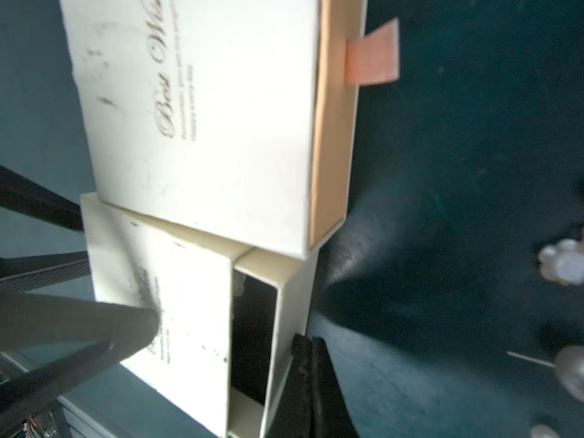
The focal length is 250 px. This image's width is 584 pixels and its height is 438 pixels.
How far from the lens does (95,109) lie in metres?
0.09

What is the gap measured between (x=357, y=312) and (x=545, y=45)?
3.79 inches

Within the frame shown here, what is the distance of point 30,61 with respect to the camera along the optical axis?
0.17 metres

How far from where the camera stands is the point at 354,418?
0.12m

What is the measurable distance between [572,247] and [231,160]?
0.320ft

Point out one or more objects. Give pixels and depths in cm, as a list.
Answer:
- green mat (461, 151): 7.3 cm
- drawer (292, 289): 8.2 cm

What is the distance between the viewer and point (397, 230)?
0.09 m

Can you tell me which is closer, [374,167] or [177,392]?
[374,167]

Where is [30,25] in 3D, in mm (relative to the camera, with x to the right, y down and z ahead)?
(-161, -111, 156)

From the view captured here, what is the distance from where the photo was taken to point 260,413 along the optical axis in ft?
0.35

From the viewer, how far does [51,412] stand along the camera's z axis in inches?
12.12

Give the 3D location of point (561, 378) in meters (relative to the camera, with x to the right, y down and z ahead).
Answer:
(0.081, 0.045, 0.071)

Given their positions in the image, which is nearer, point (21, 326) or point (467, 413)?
point (21, 326)

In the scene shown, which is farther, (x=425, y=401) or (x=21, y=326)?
(x=425, y=401)

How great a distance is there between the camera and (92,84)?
0.09 meters

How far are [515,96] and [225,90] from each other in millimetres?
78

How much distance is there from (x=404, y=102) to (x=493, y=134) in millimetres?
27

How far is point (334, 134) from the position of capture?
0.07 meters
